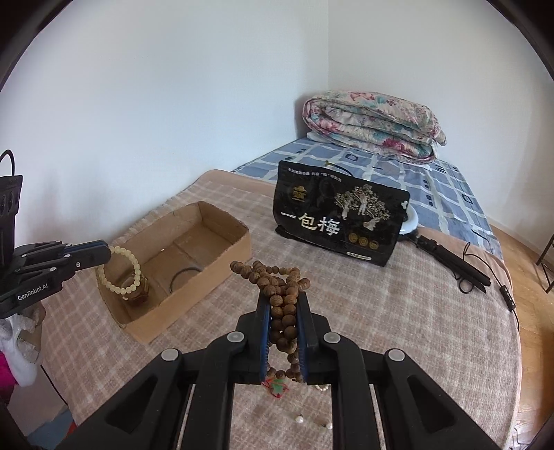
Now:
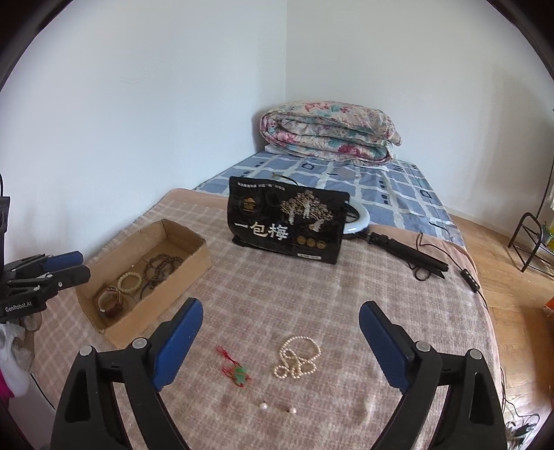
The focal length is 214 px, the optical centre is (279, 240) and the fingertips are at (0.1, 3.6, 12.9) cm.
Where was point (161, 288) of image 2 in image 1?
[197, 279]
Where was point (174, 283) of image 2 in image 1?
[210, 274]
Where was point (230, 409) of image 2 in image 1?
[262, 420]
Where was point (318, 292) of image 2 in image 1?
[366, 296]
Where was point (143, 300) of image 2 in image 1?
[175, 292]
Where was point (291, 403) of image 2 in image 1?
[329, 418]
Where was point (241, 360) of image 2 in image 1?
[279, 368]
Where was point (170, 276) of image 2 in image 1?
[208, 266]
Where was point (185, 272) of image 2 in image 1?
[223, 262]
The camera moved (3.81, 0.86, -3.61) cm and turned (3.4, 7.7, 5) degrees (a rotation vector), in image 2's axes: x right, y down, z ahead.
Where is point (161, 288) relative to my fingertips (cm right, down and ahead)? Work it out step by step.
Same point in image 1: (197, 279)
Lens distortion: too large to triangulate
Estimated depth ≈ 29.4 cm
Right of the camera ≈ -18.5 cm
Down from the camera ≈ 7.5 cm
From the fingertips = (right, down, depth) - fingertips = (-18.5, 7.5, 29.4) - (0.1, 3.6, 12.9) = (-18.6, 3.9, 16.5) cm
Is that point where the fingertips would close? no
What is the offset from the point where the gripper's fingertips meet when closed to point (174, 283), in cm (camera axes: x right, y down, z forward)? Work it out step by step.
Same point in image 1: (210, 274)
Lens distortion: too large to triangulate
Estimated depth ≈ 32.0 cm
Right of the camera ≈ -17.5 cm
Down from the camera ≈ 7.2 cm
From the fingertips = (right, down, depth) - fingertips = (-17.5, 7.2, 32.0) - (0.1, 3.6, 12.9) = (-17.6, 3.6, 19.1) cm
Is that point where the fingertips would close? no
